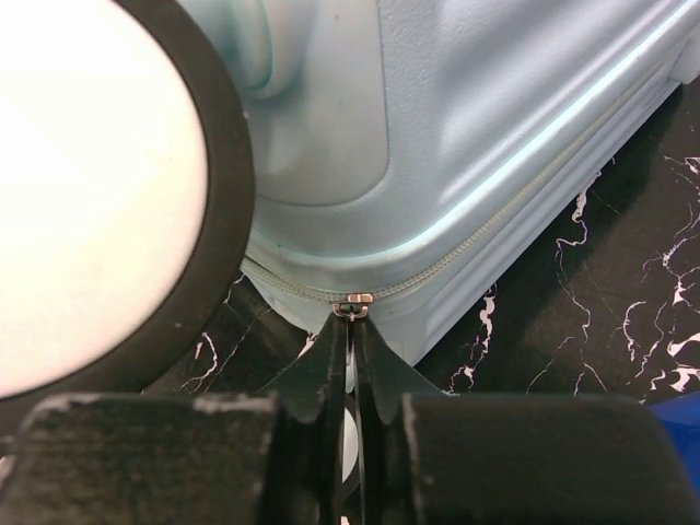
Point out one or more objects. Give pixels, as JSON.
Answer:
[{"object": "luggage", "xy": [492, 132]}]

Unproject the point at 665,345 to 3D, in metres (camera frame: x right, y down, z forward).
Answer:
(0.174, 0.044, 0.236)

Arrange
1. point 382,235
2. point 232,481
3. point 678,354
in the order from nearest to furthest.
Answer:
1. point 232,481
2. point 382,235
3. point 678,354

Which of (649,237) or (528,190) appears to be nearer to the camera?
(528,190)

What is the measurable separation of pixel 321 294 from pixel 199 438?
0.104 metres

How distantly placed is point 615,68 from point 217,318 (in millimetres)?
251

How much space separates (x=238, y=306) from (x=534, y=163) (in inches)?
8.19

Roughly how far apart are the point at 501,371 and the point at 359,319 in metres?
0.141

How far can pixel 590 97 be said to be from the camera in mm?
151

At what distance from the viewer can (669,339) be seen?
9.36 inches

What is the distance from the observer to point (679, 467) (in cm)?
3.1

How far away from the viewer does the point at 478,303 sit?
264 mm

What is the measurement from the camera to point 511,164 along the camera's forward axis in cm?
13.4

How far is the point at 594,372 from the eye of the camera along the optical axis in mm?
234

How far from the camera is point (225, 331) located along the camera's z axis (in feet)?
0.912

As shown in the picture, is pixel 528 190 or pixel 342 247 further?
pixel 528 190

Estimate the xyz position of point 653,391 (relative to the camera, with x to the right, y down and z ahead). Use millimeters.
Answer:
(159, 66, 225)

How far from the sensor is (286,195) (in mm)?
107
